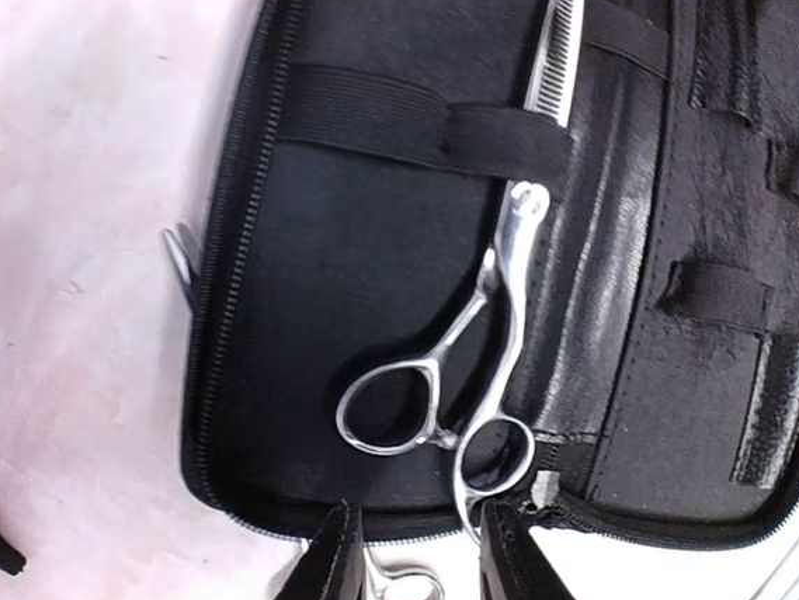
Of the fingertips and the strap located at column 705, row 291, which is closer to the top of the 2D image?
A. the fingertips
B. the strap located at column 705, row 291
B. the strap located at column 705, row 291
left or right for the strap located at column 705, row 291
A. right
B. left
A. right
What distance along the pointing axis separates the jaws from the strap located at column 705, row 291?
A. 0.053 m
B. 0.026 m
A. 0.053 m
